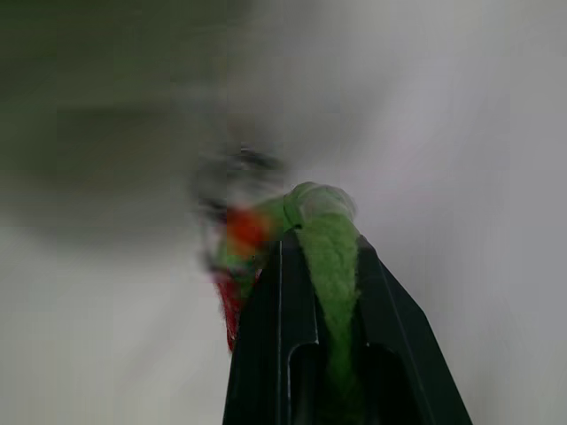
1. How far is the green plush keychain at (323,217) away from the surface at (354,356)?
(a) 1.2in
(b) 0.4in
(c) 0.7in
(a)
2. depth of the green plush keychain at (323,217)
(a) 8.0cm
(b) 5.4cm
(a)
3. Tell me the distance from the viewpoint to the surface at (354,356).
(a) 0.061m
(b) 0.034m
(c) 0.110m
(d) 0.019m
(a)
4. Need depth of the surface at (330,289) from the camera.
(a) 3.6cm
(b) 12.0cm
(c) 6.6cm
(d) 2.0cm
(c)
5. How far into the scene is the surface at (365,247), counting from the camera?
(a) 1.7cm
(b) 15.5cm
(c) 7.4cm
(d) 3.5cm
(c)
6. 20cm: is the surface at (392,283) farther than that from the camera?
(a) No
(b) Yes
(a)
